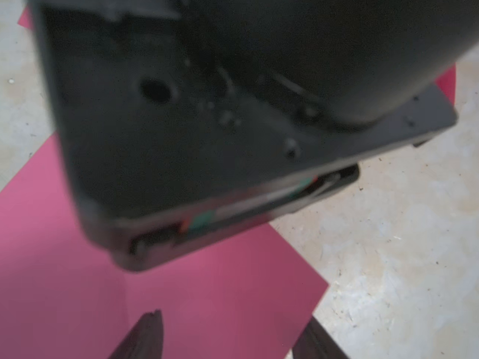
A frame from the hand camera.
<question>What direction, left or right, puts the gripper in line with the paper at 28,270?</question>
<answer>Left</answer>
<question>Along the tool's pointing axis, how far past the tip is the paper at 28,270? Roughly is fine. Don't use digits.</question>
<answer>Four centimetres</answer>
